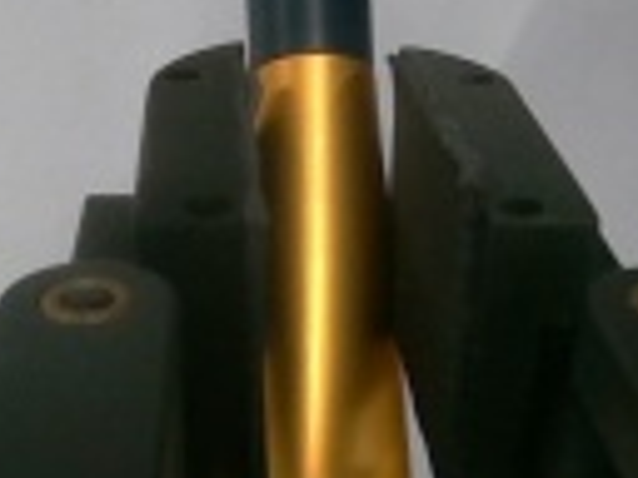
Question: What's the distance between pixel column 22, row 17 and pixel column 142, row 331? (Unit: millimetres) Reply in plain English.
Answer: 124 mm or so.

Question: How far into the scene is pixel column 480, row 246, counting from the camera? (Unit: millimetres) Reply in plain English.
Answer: Pixel column 480, row 246 sits about 86 mm away.

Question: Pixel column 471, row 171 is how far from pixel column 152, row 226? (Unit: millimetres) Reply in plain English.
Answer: Around 27 mm, point to point.

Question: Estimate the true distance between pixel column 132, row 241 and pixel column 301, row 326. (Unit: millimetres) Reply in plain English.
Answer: Around 19 mm.

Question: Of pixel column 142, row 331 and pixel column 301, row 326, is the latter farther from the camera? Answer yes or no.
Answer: Yes

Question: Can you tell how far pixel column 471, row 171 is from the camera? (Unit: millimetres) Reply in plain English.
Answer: It's 92 mm away.

